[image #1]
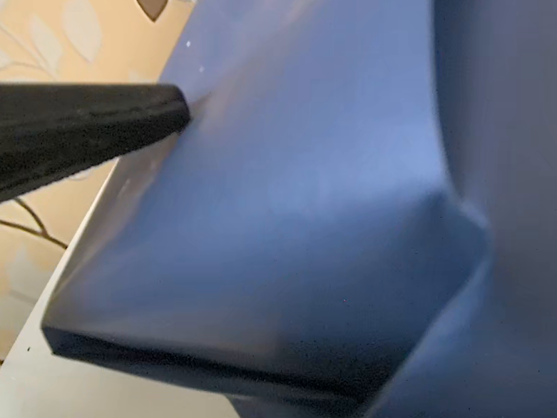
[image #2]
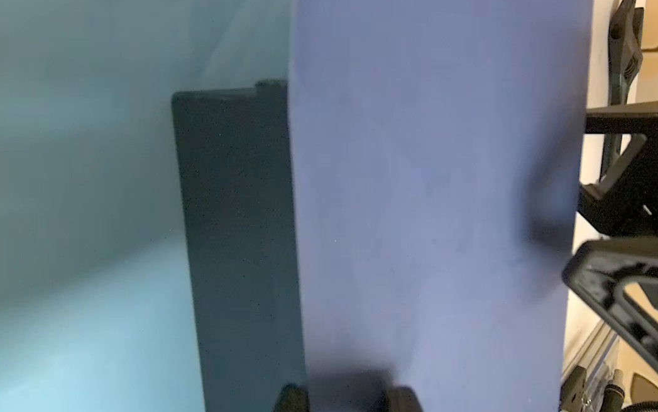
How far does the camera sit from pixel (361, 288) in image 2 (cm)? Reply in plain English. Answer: Pixel (361, 288) in image 2 has a depth from the camera of 9 centimeters.
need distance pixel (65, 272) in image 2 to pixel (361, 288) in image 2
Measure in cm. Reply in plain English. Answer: Straight-line distance, pixel (65, 272) in image 2 to pixel (361, 288) in image 2: 8 centimeters.
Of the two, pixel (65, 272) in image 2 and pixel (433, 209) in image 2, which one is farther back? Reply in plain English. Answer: As for pixel (65, 272) in image 2 and pixel (433, 209) in image 2, the farther away is pixel (65, 272) in image 2.
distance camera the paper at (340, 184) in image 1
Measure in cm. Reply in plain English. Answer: From where the picture was taken, the paper at (340, 184) in image 1 is about 5 centimeters away.
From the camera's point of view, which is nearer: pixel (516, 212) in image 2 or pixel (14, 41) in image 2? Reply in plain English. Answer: In the comparison between pixel (516, 212) in image 2 and pixel (14, 41) in image 2, the closer to the camera is pixel (14, 41) in image 2.
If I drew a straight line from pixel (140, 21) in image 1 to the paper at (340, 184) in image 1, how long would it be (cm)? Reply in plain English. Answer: A string stretched from pixel (140, 21) in image 1 to the paper at (340, 184) in image 1 would measure 74 centimeters.
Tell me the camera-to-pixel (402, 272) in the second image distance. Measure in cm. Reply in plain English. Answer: The camera sees pixel (402, 272) in the second image at a depth of 9 centimeters.
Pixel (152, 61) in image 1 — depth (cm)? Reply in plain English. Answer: Measured from the camera, pixel (152, 61) in image 1 is 74 centimeters away.
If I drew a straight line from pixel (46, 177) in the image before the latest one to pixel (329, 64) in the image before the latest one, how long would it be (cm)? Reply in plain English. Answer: Measured point to point, pixel (46, 177) in the image before the latest one and pixel (329, 64) in the image before the latest one are 9 centimeters apart.
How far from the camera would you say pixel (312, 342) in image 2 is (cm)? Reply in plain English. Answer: From where the picture was taken, pixel (312, 342) in image 2 is about 8 centimeters away.
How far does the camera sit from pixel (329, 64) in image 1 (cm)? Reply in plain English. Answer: Pixel (329, 64) in image 1 sits 6 centimeters from the camera.
